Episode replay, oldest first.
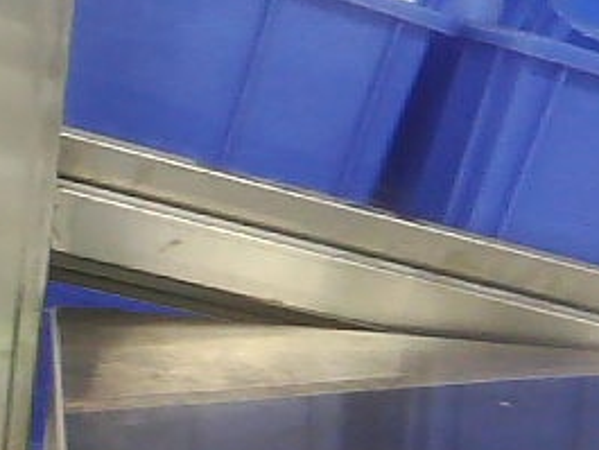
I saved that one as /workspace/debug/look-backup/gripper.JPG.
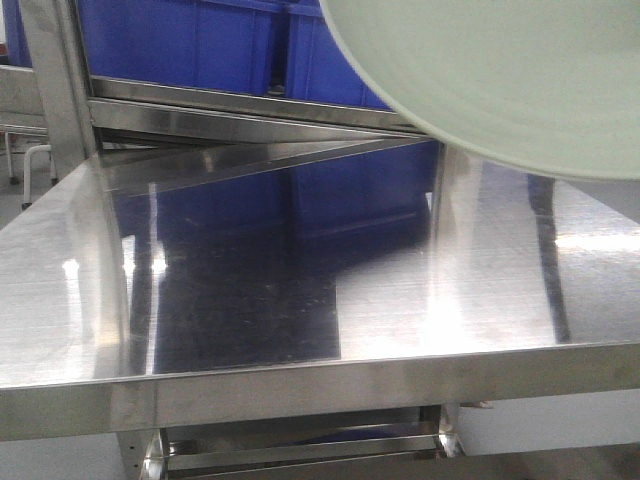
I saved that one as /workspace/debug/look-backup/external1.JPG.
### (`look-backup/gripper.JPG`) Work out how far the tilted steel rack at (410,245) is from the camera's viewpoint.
78.5 centimeters.

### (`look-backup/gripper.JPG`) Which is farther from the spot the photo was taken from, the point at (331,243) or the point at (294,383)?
The point at (331,243) lies farther out.

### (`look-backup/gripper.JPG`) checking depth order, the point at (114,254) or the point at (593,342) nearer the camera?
The closer one is the point at (114,254).

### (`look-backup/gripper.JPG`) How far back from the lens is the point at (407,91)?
Somewhere near 88.2 centimeters.

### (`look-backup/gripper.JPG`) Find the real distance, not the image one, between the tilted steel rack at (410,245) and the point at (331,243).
Roughly 5.7 centimeters in a straight line.

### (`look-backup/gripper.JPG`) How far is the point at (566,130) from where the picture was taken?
83.0 centimeters.

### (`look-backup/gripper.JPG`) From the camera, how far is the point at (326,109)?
Roughly 87.2 centimeters from the viewpoint.

